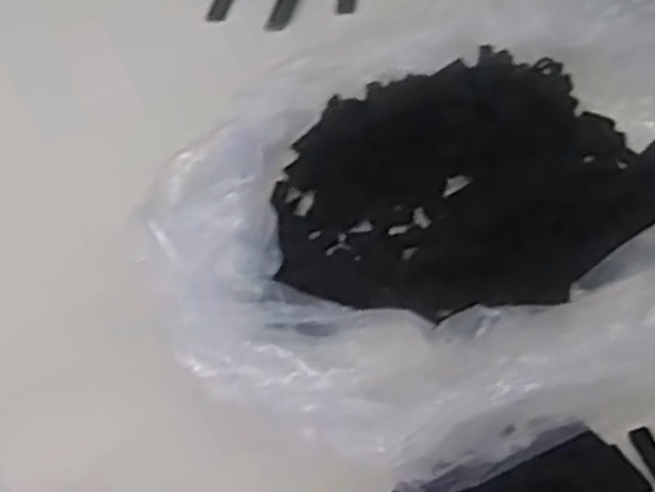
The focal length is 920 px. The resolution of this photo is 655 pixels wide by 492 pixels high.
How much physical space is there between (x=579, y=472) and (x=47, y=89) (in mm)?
495

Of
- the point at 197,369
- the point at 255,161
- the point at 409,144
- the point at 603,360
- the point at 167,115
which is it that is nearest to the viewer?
the point at 603,360

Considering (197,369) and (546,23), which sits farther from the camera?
(546,23)

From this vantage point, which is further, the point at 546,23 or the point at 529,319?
the point at 546,23

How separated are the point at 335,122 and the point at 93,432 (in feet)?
0.781

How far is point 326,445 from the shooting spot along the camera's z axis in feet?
1.347

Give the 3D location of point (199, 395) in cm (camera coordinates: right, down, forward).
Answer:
(-5.7, 6.8, 43.9)

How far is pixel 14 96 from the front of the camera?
71.1 centimetres

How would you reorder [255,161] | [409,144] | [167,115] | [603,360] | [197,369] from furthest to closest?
1. [167,115]
2. [409,144]
3. [255,161]
4. [197,369]
5. [603,360]

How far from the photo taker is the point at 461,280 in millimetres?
481

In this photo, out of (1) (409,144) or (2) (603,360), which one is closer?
(2) (603,360)

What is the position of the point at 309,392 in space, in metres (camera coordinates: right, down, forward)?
(-0.007, 0.067, 0.433)

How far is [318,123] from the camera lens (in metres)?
0.574

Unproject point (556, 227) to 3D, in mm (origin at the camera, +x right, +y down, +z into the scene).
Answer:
(125, -10, 493)

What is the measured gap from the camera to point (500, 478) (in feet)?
1.297

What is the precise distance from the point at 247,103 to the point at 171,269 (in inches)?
6.05

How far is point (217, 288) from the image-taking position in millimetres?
456

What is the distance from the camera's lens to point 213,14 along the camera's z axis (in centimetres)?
73.2

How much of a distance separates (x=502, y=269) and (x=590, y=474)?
0.121m

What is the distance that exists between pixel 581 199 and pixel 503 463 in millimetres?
173

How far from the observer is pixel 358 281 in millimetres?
501

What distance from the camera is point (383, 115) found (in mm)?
563

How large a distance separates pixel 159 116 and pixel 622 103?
13.51 inches
